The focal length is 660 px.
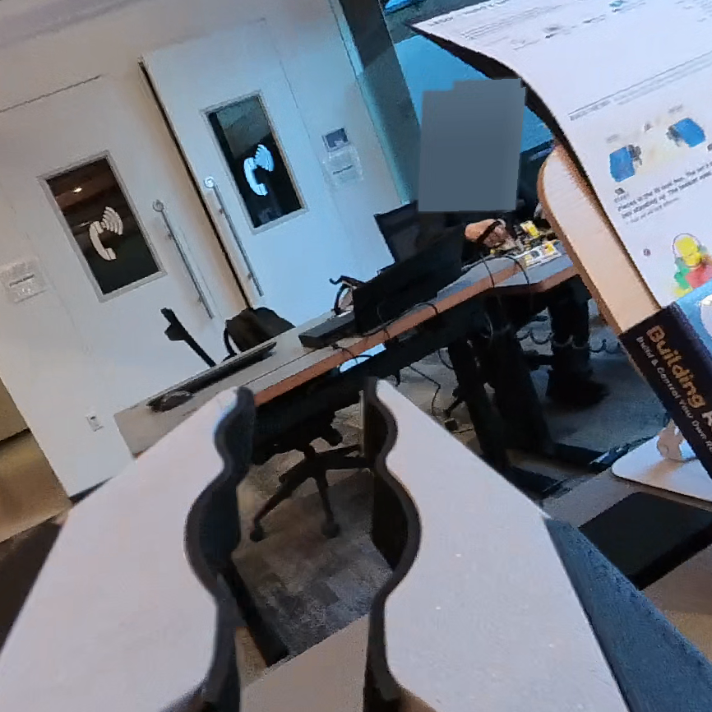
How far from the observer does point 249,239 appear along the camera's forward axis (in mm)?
4663

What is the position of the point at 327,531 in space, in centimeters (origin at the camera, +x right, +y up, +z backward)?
(-12.1, -68.5, -244.2)

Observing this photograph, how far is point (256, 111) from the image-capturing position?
15.408ft

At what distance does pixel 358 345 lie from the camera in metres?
1.745

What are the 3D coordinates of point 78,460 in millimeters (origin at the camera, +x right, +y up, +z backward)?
(-1896, -734, -4285)

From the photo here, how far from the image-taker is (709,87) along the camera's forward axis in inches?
25.21

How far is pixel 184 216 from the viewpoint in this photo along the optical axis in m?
4.538

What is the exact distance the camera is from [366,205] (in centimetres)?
507.3

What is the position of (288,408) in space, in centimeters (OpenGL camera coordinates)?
(-18.8, -15.2, -173.4)

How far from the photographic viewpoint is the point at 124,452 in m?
4.416

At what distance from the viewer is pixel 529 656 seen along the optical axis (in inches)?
2.82

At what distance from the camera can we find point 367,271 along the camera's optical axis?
5064 millimetres
